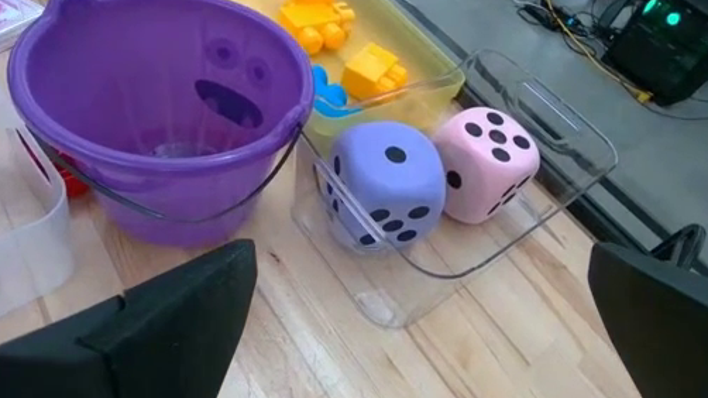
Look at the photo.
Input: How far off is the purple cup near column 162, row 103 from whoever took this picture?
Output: 366 millimeters.
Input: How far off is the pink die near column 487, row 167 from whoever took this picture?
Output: 384 millimeters.
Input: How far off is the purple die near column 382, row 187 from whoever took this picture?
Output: 331 millimeters.
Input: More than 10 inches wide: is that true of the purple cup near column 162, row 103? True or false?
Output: False.
